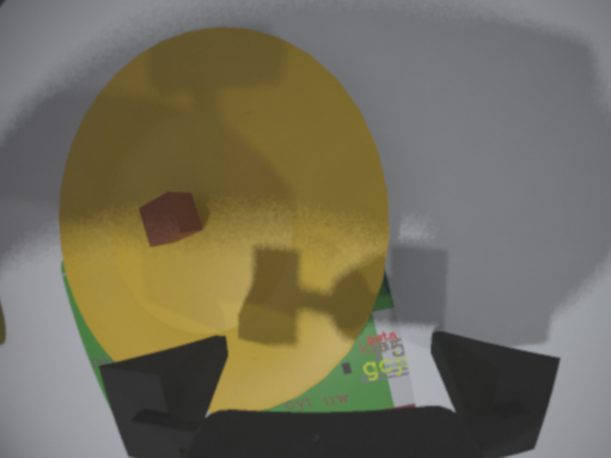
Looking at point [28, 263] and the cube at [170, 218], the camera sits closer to the cube at [170, 218].
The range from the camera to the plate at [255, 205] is 173 mm.
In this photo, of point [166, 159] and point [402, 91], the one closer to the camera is point [402, 91].
